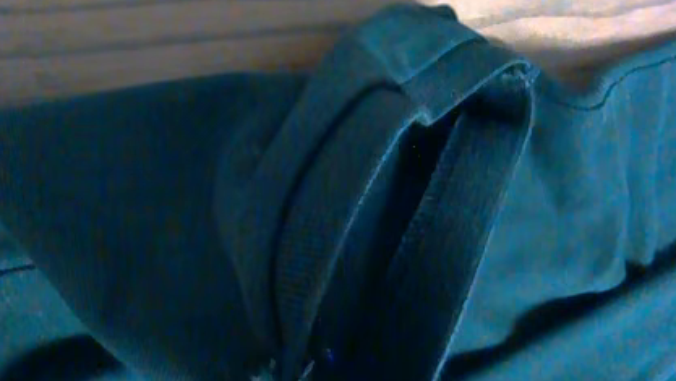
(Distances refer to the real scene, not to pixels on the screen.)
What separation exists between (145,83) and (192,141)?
0.88 inches

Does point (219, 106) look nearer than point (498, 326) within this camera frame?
Yes

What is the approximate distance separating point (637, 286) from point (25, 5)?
11.62 inches

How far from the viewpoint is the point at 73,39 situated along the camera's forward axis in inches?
5.55

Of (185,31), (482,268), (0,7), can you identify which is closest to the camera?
(0,7)

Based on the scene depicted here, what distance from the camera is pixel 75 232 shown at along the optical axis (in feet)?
0.45

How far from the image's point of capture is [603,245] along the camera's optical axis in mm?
264

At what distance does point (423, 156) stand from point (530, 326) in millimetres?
110

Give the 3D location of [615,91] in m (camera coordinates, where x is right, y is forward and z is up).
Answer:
(0.127, 0.256, 0.046)

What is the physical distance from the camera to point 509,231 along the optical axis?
0.23 metres

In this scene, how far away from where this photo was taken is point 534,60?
0.24m

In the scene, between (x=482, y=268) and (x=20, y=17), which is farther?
(x=482, y=268)

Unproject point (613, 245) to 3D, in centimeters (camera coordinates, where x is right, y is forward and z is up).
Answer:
(13.2, 26.8, -2.7)

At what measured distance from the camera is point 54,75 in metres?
0.14

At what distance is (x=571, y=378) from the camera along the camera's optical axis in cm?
25.6

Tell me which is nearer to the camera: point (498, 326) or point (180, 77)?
point (180, 77)

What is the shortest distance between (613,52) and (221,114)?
0.20 meters

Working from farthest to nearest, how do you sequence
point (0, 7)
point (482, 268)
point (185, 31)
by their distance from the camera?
1. point (482, 268)
2. point (185, 31)
3. point (0, 7)

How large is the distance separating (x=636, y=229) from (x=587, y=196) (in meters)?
0.05

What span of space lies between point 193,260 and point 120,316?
2.5 centimetres

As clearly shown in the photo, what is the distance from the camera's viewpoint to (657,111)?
0.919ft

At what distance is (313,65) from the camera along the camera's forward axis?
18.2 cm

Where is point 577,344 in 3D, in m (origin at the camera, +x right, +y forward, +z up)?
(0.110, 0.255, -0.071)
